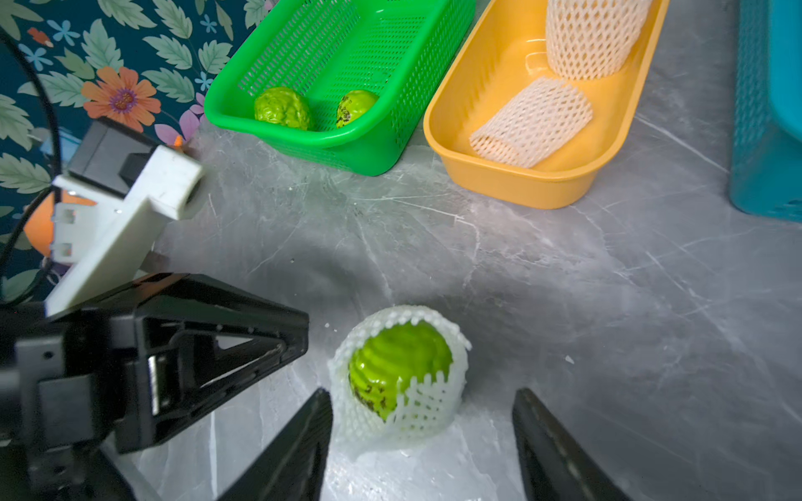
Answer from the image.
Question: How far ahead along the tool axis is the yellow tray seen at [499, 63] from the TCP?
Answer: Around 33.8 centimetres to go.

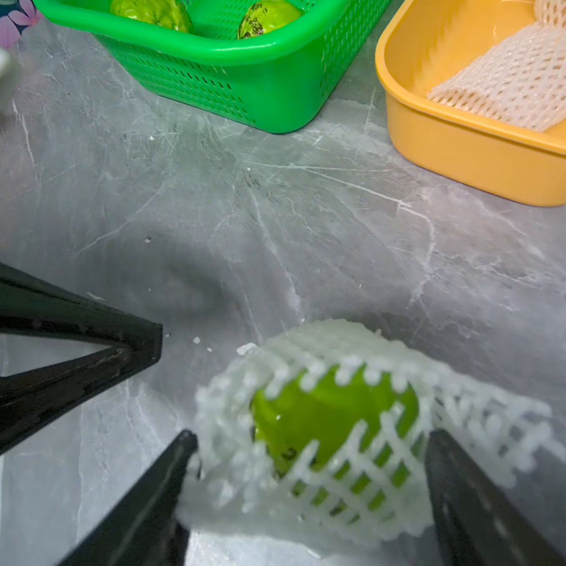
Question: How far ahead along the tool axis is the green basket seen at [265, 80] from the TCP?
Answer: Around 18.3 centimetres to go.

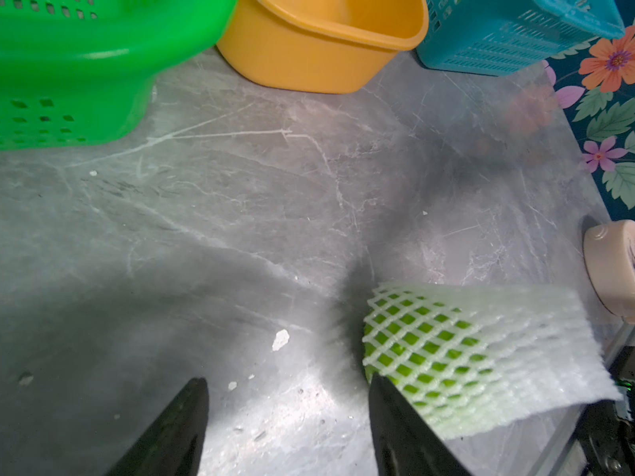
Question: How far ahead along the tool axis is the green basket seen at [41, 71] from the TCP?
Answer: Around 1.5 centimetres to go.

